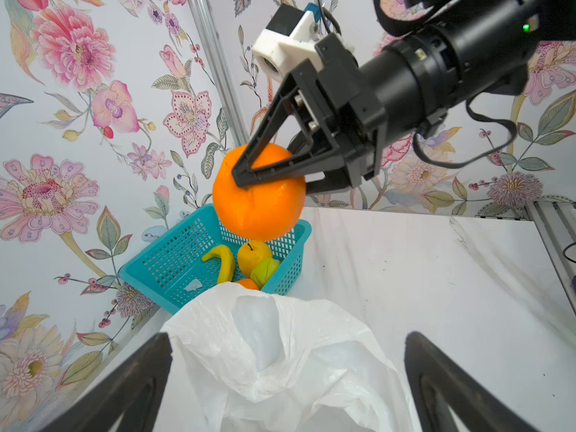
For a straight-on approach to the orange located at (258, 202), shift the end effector 21 millimetres left and 9 millimetres up.
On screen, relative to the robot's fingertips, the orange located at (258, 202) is higher.
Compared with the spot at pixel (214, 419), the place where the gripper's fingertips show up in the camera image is higher.
